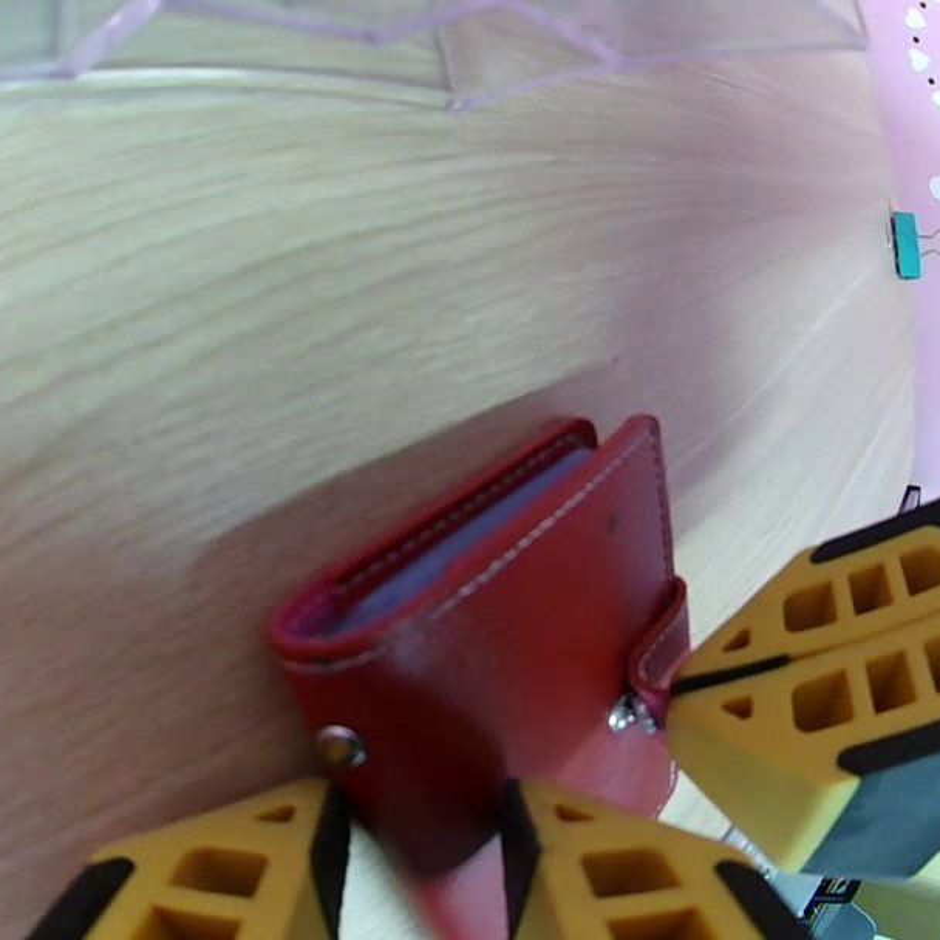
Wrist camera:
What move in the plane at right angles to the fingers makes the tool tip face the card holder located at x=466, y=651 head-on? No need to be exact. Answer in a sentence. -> Pointing the fingers straight at the card holder located at x=466, y=651 calls for a shift of 0 inches right and 1 inch up.
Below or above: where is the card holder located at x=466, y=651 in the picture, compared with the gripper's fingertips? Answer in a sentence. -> The card holder located at x=466, y=651 appears above the gripper's fingertips in the picture.
